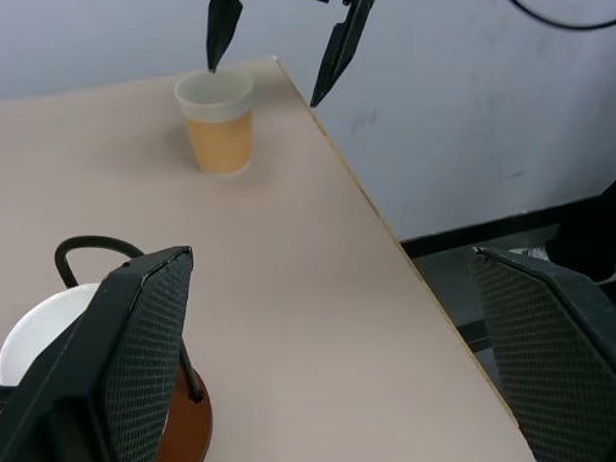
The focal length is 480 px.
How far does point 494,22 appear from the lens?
871 mm

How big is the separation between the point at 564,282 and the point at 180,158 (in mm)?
446

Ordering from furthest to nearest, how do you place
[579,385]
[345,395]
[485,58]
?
1. [485,58]
2. [345,395]
3. [579,385]

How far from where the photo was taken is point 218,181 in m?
0.459

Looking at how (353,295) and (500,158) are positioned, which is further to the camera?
(500,158)

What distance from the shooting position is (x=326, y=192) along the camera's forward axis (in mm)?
449

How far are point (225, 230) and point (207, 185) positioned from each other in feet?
0.213

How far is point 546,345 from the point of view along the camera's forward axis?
7.7cm

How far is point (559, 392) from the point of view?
0.074 m

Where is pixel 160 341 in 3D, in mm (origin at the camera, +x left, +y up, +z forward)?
(25, -19, 81)

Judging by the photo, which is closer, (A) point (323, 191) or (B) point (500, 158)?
(A) point (323, 191)

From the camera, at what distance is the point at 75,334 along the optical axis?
65 millimetres

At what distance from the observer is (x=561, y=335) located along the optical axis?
7.3 cm

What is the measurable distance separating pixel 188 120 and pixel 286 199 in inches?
4.57

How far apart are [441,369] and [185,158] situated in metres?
0.313

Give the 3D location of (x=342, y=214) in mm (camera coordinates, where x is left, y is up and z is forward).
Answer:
(-30, 15, 430)

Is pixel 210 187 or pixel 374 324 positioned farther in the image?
pixel 210 187

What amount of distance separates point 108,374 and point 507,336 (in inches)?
2.73

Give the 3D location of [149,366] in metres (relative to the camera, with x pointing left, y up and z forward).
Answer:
(0.025, -0.021, 0.075)

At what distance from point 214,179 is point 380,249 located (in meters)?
0.175

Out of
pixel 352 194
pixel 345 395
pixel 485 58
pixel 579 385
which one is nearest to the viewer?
pixel 579 385

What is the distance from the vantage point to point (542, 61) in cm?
98.1

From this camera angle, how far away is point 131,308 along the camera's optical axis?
6.9 cm
